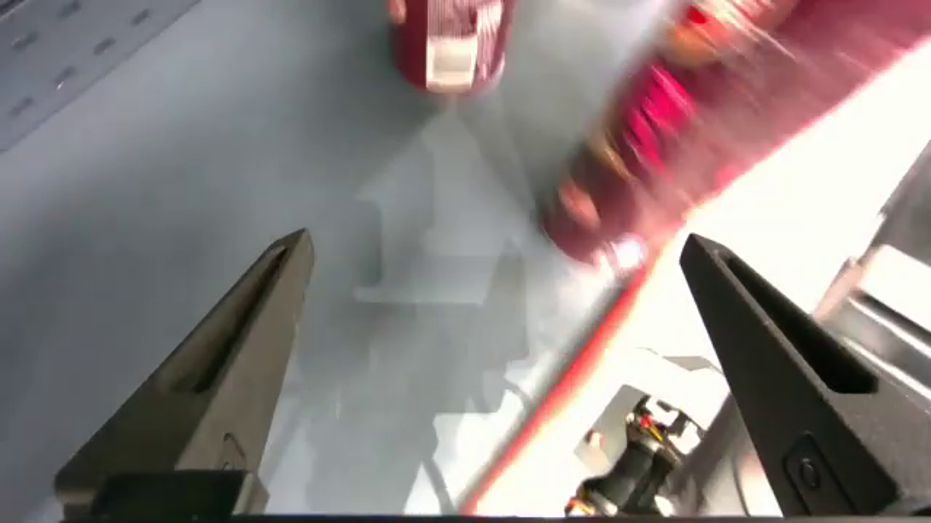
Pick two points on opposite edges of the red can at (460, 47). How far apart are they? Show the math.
Actual size ≈ 6.0 cm
Endpoints: (394, 47), (505, 47)
Size in pixels = 505 - 394 = 111 px
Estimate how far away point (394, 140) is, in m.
0.28
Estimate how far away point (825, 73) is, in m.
0.12
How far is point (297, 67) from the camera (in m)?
0.29
